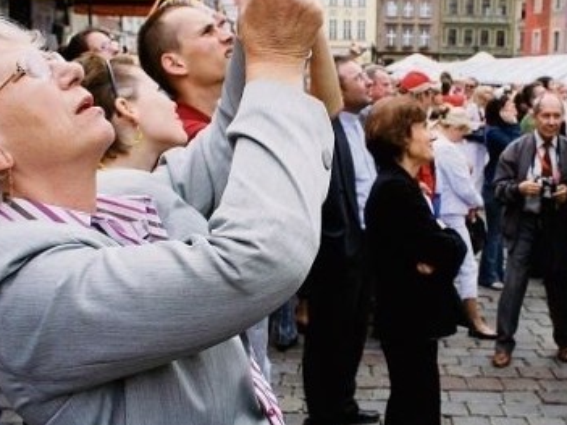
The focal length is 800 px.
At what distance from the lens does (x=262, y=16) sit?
3.78 feet

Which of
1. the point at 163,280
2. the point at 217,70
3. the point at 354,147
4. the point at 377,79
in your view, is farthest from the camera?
the point at 377,79

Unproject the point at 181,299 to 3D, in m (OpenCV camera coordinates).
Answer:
(-0.14, 0.12, 1.10)

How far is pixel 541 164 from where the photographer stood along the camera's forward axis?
255 inches

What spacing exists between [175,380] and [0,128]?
0.49 meters

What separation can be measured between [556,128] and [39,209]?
19.6 feet

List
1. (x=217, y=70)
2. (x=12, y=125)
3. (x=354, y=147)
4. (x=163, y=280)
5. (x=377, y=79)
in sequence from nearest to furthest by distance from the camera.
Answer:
(x=163, y=280), (x=12, y=125), (x=217, y=70), (x=354, y=147), (x=377, y=79)

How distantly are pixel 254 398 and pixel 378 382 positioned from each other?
4534 millimetres

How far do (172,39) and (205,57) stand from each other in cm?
13

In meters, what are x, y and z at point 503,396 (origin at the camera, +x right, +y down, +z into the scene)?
(1.55, 1.30, 5.47)

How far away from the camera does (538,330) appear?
711cm

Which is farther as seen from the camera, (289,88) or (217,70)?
(217,70)

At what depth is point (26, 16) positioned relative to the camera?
79.6 feet

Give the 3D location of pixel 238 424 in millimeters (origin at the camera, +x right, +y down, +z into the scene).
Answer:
(-78, 364, 1370)

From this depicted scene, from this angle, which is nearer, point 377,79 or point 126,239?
point 126,239

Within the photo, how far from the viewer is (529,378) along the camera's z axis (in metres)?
5.84

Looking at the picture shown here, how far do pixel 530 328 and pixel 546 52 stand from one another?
181 feet

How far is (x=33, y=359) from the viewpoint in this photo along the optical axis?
3.84 ft

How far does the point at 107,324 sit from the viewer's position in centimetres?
112

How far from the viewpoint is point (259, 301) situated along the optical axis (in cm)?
112

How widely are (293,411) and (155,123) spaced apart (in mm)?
3129

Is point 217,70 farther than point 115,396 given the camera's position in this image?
Yes

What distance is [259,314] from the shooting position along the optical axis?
3.74 ft
